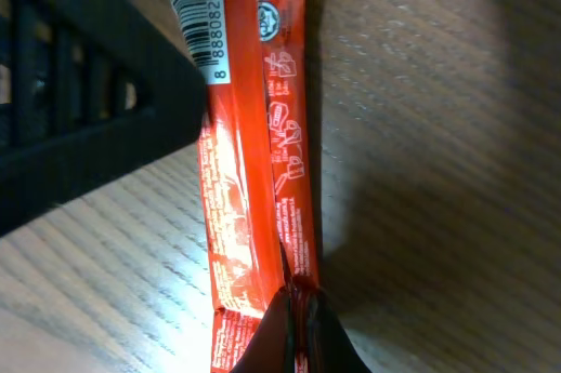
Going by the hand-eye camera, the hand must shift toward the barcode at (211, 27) up.
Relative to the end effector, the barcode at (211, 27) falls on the left.
